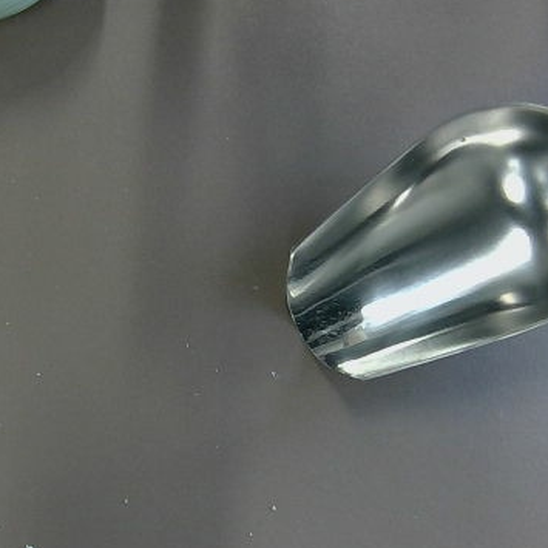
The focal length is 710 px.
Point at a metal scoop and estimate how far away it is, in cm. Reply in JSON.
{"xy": [488, 230], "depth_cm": 30.1}
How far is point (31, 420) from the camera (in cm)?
34.6
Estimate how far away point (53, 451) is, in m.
0.343
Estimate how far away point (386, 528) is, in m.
0.326
